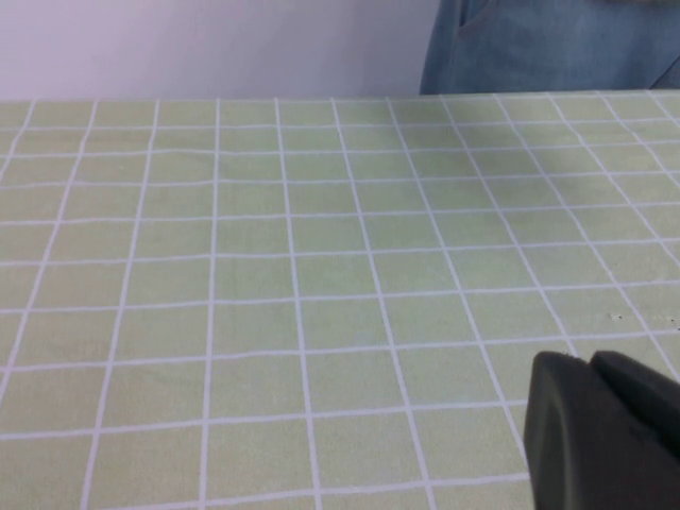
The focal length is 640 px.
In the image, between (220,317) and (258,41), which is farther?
(258,41)

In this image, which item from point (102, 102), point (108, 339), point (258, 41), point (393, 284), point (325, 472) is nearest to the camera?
point (325, 472)

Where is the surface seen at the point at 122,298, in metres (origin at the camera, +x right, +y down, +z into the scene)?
(-0.122, 0.016, 0.371)

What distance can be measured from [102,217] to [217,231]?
7.7cm

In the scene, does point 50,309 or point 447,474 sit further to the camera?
point 50,309

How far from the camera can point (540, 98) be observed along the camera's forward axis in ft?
1.892

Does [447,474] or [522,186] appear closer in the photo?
[447,474]

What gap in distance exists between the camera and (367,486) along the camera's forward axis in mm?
288

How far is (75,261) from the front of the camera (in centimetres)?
39.3

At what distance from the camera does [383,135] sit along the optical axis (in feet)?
1.709

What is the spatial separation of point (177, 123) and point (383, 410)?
0.316m

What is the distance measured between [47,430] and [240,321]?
0.359 feet

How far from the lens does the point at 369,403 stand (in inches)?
12.64

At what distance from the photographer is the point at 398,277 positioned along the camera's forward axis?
1.287 feet

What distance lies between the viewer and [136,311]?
36.3 centimetres

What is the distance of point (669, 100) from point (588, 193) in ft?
0.623

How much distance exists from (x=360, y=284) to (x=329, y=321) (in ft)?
0.120

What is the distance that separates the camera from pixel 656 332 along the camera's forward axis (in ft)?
1.197

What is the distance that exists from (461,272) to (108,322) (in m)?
0.208

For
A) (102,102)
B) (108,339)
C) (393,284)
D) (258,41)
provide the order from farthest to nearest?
(258,41) → (102,102) → (393,284) → (108,339)

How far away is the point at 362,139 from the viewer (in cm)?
51.6

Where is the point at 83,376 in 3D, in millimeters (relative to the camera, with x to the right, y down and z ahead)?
(-128, 54, 328)

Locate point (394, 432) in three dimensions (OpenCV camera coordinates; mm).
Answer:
(28, 78, 309)
